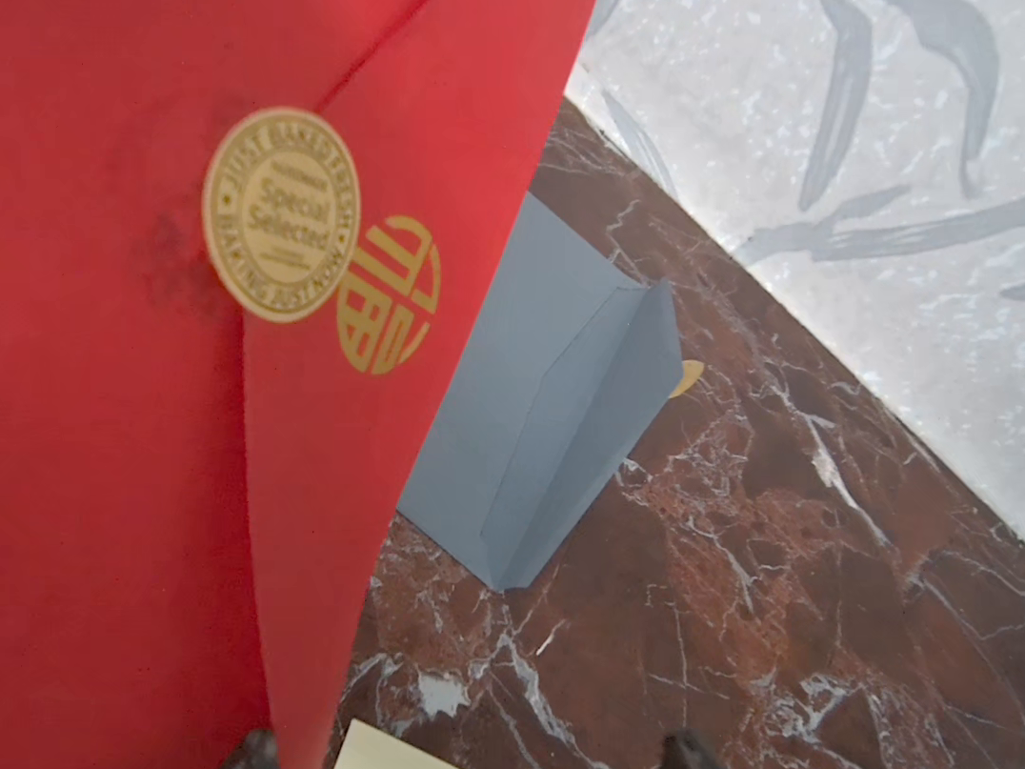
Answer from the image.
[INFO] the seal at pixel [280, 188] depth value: 0.085 m
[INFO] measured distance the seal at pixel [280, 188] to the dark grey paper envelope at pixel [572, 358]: 0.283 m
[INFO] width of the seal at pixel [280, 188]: 0.021 m
